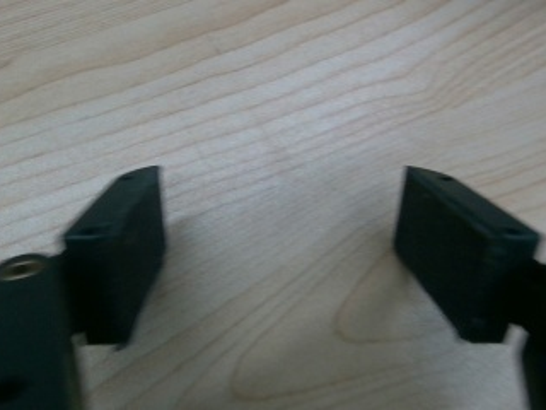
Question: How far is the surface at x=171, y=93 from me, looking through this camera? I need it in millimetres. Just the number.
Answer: 126

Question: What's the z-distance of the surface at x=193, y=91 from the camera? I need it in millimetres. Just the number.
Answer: 126

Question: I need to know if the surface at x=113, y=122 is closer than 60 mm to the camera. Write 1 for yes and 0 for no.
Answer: 0

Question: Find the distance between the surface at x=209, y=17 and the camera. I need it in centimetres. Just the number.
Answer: 14

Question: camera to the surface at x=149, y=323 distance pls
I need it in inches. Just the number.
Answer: 4

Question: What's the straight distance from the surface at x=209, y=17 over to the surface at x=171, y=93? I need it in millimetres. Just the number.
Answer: 38

